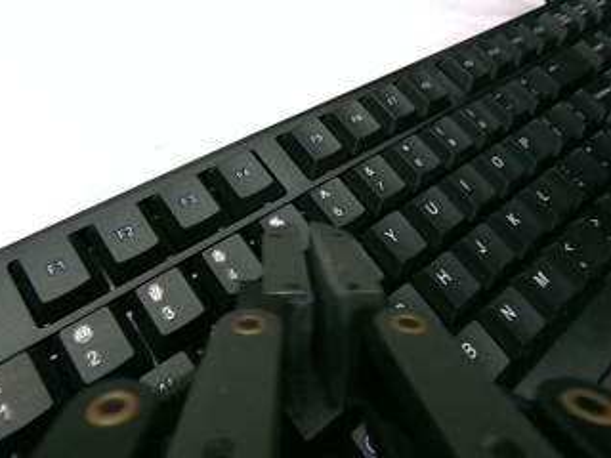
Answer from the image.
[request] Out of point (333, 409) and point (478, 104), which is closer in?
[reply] point (333, 409)
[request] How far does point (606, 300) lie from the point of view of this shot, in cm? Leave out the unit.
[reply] 13.9
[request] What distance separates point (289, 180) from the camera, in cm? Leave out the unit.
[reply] 13.1
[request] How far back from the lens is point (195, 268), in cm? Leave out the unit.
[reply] 10.8
